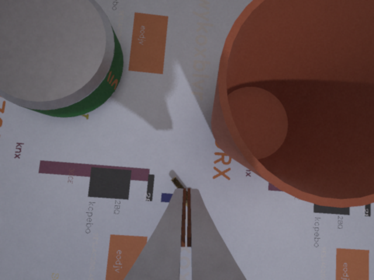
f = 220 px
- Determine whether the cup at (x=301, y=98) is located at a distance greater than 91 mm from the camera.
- yes
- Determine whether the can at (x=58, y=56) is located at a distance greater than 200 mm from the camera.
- no
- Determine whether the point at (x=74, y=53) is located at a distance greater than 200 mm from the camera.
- no
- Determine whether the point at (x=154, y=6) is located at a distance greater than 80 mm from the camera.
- yes
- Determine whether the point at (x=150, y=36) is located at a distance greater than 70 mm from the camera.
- yes
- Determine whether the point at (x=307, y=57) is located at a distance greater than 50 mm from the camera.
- yes
